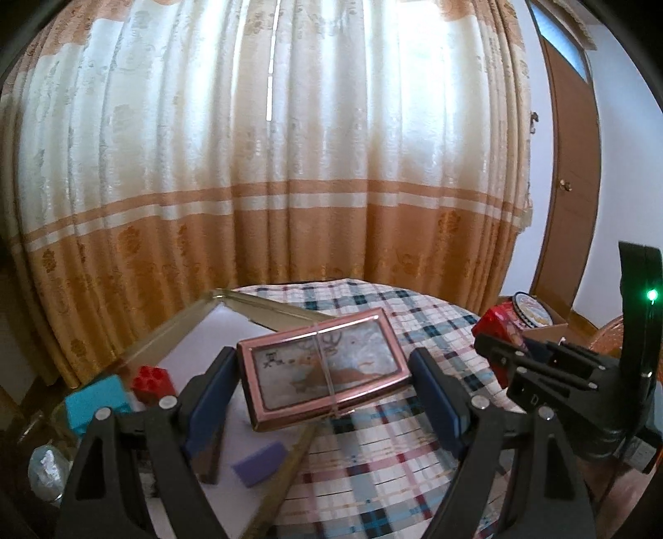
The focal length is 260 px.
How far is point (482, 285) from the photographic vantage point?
74.7 cm

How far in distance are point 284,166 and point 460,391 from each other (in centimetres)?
55.8

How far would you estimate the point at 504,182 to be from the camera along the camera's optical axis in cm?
61.9

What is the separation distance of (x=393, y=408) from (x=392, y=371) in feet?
0.529

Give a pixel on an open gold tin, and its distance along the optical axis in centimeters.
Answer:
(265, 313), 32.5 centimeters

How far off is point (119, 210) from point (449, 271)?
1.018m

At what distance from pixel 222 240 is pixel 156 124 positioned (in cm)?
35.3

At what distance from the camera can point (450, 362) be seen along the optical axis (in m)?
0.284

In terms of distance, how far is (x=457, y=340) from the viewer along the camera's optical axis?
1.043ft

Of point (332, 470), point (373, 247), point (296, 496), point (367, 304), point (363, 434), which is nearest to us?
point (296, 496)

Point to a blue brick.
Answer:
[95, 402]

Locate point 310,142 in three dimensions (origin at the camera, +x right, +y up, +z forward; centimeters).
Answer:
(-2.9, 31.4, 50.5)

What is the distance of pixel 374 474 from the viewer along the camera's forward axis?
0.163 meters

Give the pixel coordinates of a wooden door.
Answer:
(568, 187)

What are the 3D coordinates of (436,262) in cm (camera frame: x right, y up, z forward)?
(38.3, 7.0, 80.5)

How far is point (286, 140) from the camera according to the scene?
1.632ft

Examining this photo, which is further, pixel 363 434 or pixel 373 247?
pixel 373 247

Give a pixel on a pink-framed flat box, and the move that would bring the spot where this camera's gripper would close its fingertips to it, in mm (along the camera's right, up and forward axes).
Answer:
(323, 369), offset (0, -1, -30)

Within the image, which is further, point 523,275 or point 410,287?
point 523,275

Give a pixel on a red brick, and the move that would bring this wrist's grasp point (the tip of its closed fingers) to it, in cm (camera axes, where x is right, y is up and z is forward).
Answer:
(153, 382), offset (-15.3, -5.4, 4.7)

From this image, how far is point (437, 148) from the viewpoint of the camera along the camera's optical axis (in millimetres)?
595

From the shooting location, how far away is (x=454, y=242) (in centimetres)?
75.4
